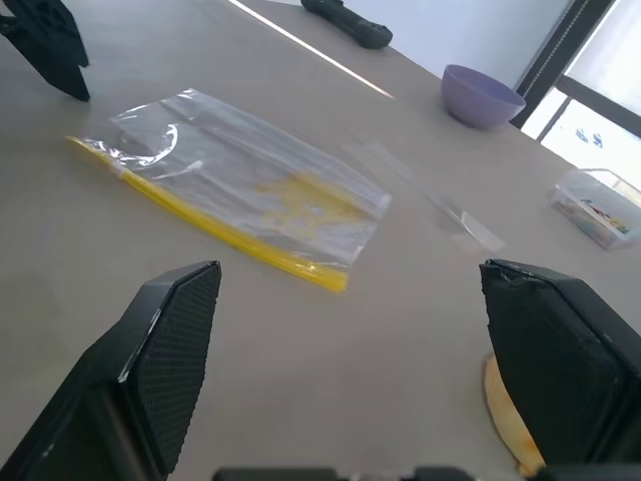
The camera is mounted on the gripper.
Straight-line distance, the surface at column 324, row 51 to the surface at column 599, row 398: 0.72 metres.
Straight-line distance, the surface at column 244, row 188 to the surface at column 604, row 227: 0.42 metres.
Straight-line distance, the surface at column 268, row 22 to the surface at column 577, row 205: 0.58 metres.
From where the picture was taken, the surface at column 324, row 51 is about 0.69 metres away.
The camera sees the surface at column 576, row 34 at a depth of 0.87 metres.
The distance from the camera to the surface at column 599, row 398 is 0.06 metres.
